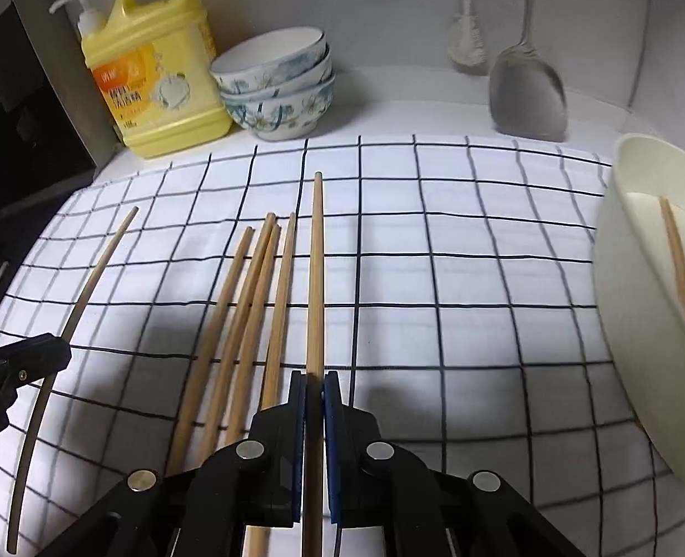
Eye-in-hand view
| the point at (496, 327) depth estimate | 183 millimeters |
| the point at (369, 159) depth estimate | 275 millimeters |
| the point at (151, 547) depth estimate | 43 millimeters |
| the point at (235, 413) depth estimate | 162 millimeters |
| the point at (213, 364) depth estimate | 181 millimeters |
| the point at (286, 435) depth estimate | 79 millimeters |
